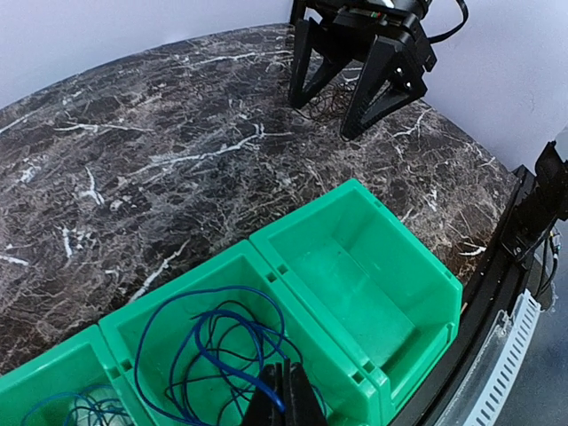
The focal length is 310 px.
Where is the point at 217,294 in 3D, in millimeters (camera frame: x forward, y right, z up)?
(224, -45, -61)

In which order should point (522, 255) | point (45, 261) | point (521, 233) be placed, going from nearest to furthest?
point (45, 261), point (522, 255), point (521, 233)

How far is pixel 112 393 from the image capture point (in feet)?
0.64

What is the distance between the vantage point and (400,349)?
257mm

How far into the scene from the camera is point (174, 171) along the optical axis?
1.148 ft

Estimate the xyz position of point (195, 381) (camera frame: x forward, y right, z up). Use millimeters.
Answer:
(214, -65, -134)

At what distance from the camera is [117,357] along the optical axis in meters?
0.15

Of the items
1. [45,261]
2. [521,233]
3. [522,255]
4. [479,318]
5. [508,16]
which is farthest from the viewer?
[508,16]

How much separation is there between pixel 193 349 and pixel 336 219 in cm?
17.7

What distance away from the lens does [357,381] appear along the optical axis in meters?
0.17

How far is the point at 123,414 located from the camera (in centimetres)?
18.6

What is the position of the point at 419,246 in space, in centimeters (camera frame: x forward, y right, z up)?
(23.9, 12.1, -2.7)

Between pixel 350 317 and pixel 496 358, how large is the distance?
0.19m

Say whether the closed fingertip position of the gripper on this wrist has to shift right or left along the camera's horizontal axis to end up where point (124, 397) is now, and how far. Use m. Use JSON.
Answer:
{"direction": "left", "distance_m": 0.091}

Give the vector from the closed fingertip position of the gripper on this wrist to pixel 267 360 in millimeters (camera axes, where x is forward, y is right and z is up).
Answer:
(140, -10, -67)

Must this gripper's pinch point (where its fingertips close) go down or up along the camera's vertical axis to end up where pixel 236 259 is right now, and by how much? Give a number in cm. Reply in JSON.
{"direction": "up", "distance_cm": 2.3}

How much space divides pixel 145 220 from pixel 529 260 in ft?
1.71

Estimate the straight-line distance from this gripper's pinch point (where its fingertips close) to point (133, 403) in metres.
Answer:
0.11

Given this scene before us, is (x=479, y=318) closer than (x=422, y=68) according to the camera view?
No

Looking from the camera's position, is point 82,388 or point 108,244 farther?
point 108,244

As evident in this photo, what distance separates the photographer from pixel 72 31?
42.0 centimetres

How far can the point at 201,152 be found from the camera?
0.38m

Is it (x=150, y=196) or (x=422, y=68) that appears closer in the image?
(x=422, y=68)

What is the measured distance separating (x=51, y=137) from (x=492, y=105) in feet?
2.70

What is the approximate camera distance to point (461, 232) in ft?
1.19

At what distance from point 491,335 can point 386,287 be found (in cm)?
15.3

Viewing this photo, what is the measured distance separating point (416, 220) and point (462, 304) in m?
0.12
